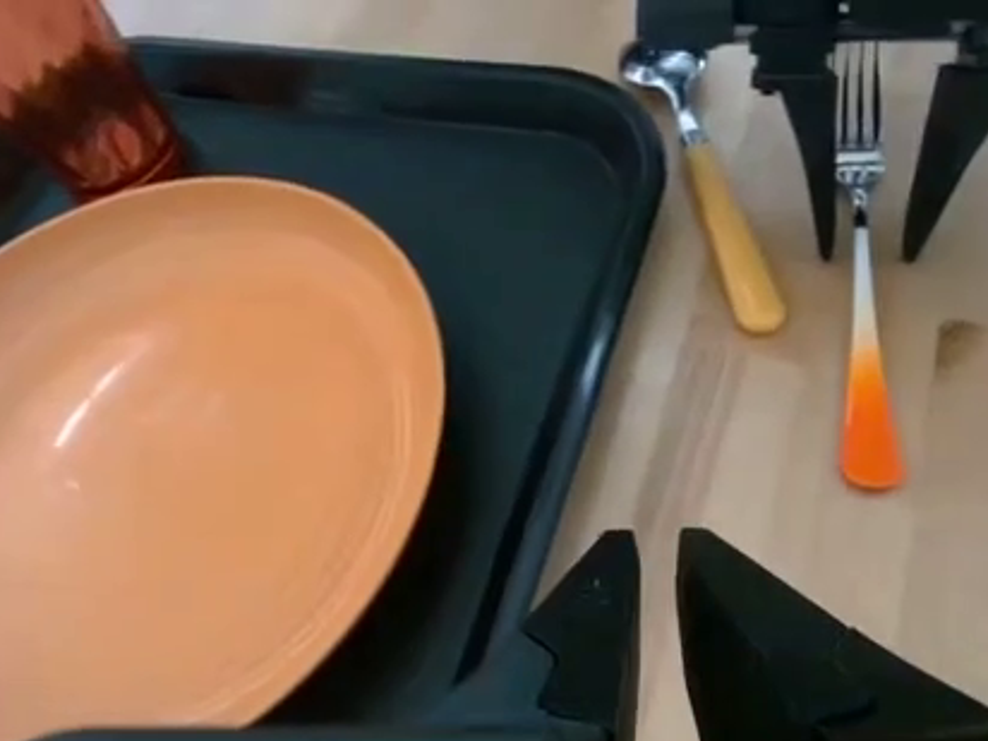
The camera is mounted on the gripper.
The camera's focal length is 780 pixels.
[request] If the cup and the yellow handle were packed in a box in reverse order from how the photo shows them, which side would the yellow handle be on, right or left? Answer in JSON.
[reply] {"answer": "left"}
[request] Counting everything to the gripper's left as seen by the camera, is the cup one of the things counted? Answer in JSON.
[reply] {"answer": "yes"}
[request] Which side of the image centre is crowded by the yellow handle, left or right? Answer in JSON.
[reply] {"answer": "right"}
